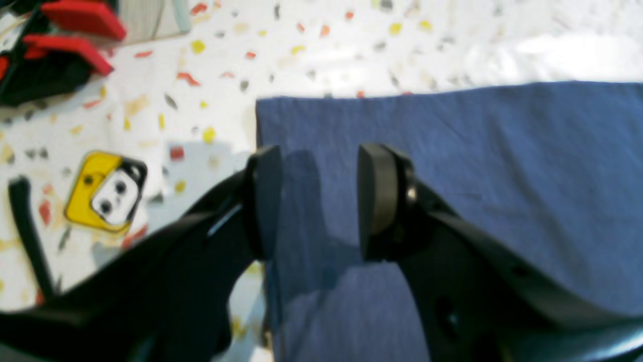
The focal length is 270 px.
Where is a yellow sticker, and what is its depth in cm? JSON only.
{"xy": [105, 194], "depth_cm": 18.7}
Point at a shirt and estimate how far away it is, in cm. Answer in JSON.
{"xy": [476, 151], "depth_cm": 20.9}
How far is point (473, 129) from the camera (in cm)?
21.4
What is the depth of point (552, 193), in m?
0.202
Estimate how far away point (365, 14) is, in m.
0.233
